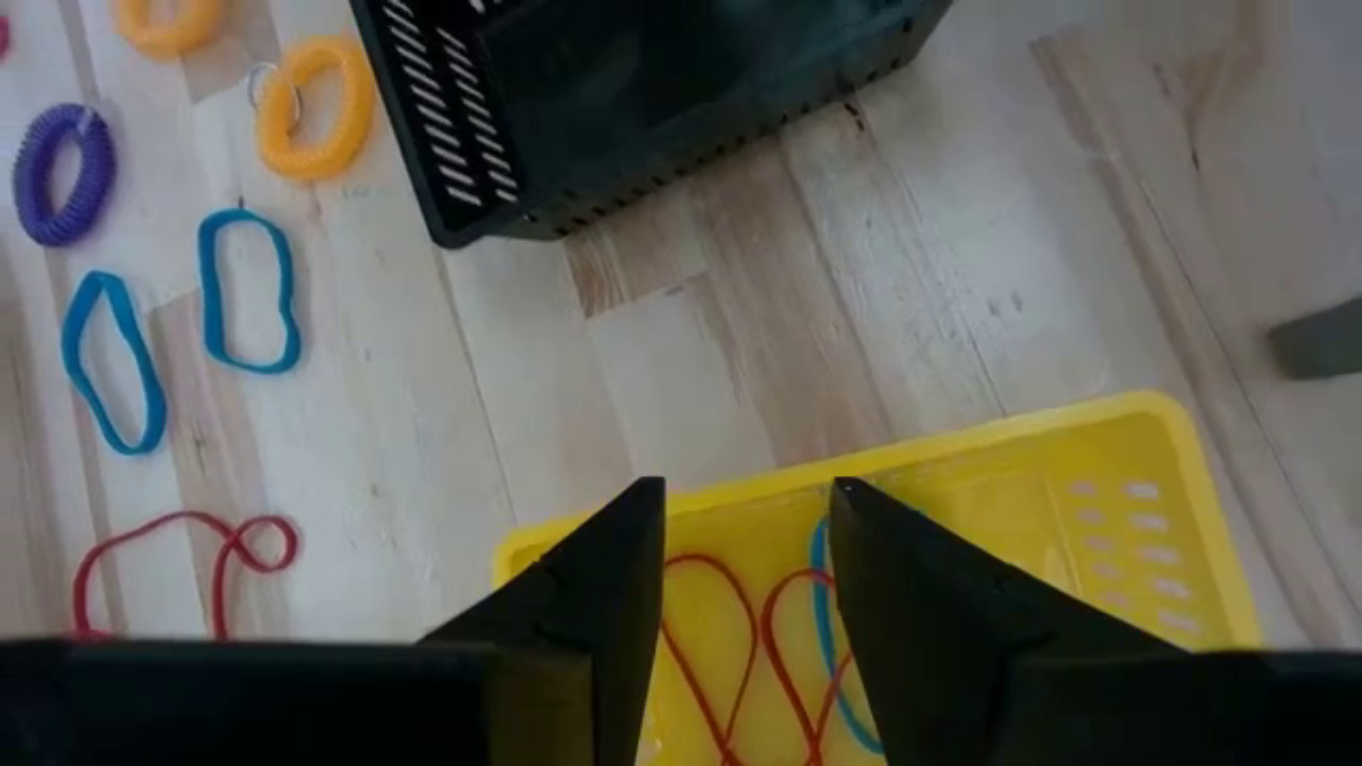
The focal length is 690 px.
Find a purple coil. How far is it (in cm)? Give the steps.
Pixel: (58, 226)
Opposite edges: (40, 244), (86, 106)
Apparent size = √((86 - 40)² + (244 - 106)²) = 145 px
True size ≈ 6.0 cm
Distance from the camera = focal length · true size / apparent size = 690 · 6.0 / 145 = 28.6 cm
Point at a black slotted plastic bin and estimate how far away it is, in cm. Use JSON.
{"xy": [565, 103], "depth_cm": 23.5}
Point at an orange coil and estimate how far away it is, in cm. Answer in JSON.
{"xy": [305, 162], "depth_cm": 25.5}
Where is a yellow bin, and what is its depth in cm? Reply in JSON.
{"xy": [1071, 488], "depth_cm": 18.1}
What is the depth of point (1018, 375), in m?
0.20
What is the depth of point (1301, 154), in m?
0.18
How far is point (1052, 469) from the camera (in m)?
0.19
